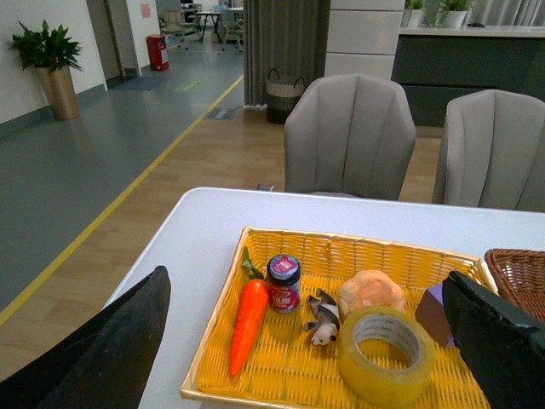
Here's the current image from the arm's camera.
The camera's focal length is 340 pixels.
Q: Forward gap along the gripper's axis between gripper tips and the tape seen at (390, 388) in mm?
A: 139 mm
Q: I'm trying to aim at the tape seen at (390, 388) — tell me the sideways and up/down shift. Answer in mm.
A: 118 mm right, 276 mm down
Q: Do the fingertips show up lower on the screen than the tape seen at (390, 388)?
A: no
